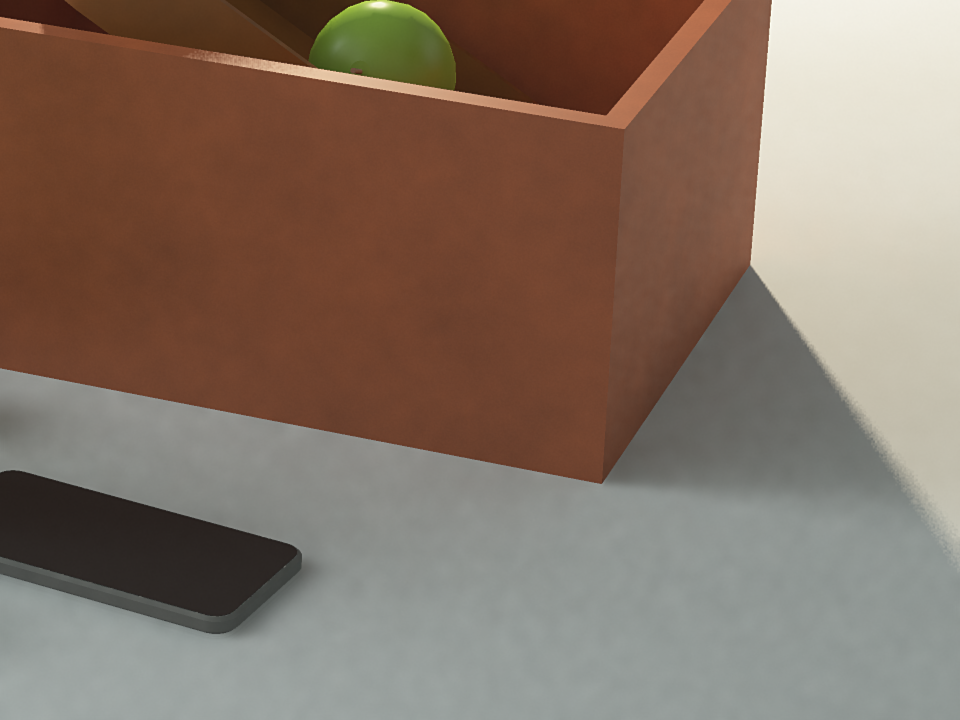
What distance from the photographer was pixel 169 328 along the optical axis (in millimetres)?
1608

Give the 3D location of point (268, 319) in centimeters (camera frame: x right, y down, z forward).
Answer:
(-9.5, -1.8, 158.9)

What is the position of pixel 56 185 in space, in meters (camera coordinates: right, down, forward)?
(-0.192, -0.079, 1.596)

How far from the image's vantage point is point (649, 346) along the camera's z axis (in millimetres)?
1608

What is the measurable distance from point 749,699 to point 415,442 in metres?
0.249

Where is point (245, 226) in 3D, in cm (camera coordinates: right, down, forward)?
(-10.5, -6.0, 157.3)

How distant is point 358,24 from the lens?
1637 millimetres

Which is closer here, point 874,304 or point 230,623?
point 230,623

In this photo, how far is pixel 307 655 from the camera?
142.2cm

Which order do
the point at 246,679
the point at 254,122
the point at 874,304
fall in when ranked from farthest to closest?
the point at 874,304, the point at 254,122, the point at 246,679

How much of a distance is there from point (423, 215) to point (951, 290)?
0.350 m

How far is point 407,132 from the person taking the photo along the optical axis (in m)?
1.527

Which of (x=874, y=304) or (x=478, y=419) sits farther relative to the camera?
(x=874, y=304)

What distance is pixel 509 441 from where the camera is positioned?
1.574 meters

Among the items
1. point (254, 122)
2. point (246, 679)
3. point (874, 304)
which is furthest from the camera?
point (874, 304)

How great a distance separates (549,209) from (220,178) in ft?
0.504

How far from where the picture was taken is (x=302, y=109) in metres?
1.540

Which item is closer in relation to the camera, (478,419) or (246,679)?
(246,679)

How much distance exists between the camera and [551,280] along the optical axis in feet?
5.032

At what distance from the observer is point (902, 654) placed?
1.443 meters

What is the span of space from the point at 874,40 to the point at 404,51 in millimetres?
536

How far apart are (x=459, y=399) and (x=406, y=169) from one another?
0.110 meters

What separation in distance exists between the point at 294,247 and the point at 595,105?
25.7 centimetres
